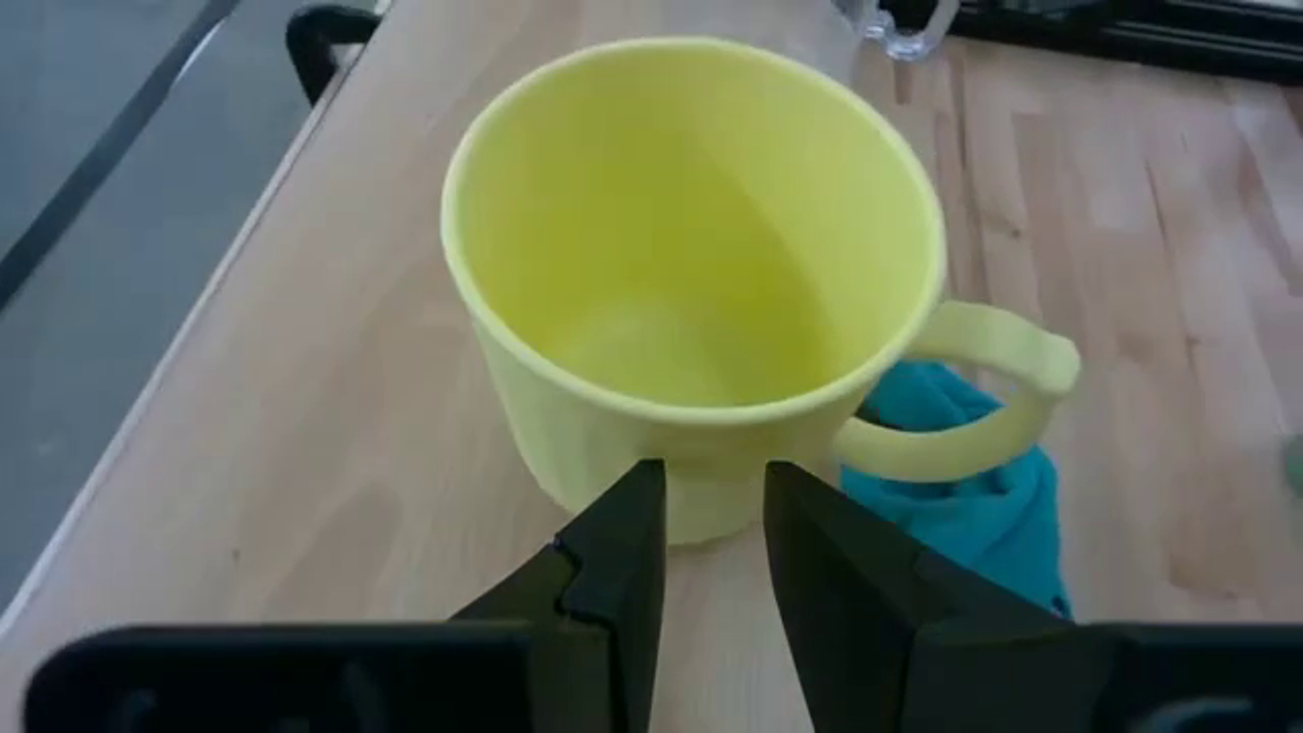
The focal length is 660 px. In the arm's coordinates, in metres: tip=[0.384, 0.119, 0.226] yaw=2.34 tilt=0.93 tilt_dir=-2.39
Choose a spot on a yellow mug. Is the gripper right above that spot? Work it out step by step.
Yellow mug: pixel (695, 231)
Where the gripper would land: (718, 488)
Offset right in the picture ≈ 0.000 m
Offset up in the picture ≈ 0.073 m
Picture right, in the arm's axes = (cos(yaw), sin(yaw)) = (cos(2.34), sin(2.34)) = (-0.696, 0.718)
Picture up, in the arm's axes = (-sin(yaw), cos(yaw)) = (-0.718, -0.696)
Move = offset right × picture right + offset up × picture up = 0.000 × (-0.696, 0.718) + 0.073 × (-0.718, -0.696) = (-0.052, -0.051) m
Goal = tip + move = (0.384, 0.119) + (-0.052, -0.051) = (0.332, 0.068) m
Distance to move = √((-0.052)² + (-0.051)²) = 0.073 m
Lined up (within 0.02 m)? 0.073 ≥ 0.02, so no
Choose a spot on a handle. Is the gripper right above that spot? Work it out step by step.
Handle: pixel (974, 334)
Where the gripper would land: (718, 488)
Offset right in the picture ≈ 0.048 m
Offset up in the picture ≈ 0.028 m
Picture right, in the arm's axes = (cos(yaw), sin(yaw)) = (cos(2.34), sin(2.34)) = (-0.696, 0.718)
Picture up, in the arm's axes = (-sin(yaw), cos(yaw)) = (-0.718, -0.696)
Move = offset right × picture right + offset up × picture up = 0.048 × (-0.696, 0.718) + 0.028 × (-0.718, -0.696) = (-0.054, 0.015) m
Goal = tip + move = (0.384, 0.119) + (-0.054, 0.015) = (0.330, 0.134) m
Distance to move = √((-0.054)² + 0.015²) = 0.056 m
Lined up (within 0.02 m)? 0.056 ≥ 0.02, so no
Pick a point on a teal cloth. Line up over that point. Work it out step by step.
Teal cloth: pixel (984, 518)
Where the gripper would land: (718, 488)
Offset right in the picture ≈ 0.124 m
Offset up in the picture ≈ 0.052 m, ignoring height (the point only appears below the landing spot because of the viewpoint)
Picture right, in the arm's axes = (cos(yaw), sin(yaw)) = (cos(2.34), sin(2.34)) = (-0.696, 0.718)
Picture up, in the arm's axes = (-sin(yaw), cos(yaw)) = (-0.718, -0.696)
Move = offset right × picture right + offset up × picture up = 0.124 × (-0.696, 0.718) + 0.052 × (-0.718, -0.696) = (-0.124, 0.053) m
Goal = tip + move = (0.384, 0.119) + (-0.124, 0.053) = (0.260, 0.172) m
Distance to move = √((-0.124)² + 0.053²) = 0.135 m
Lined up before the move (within 0.02 m)? 0.135 ≥ 0.02, so no
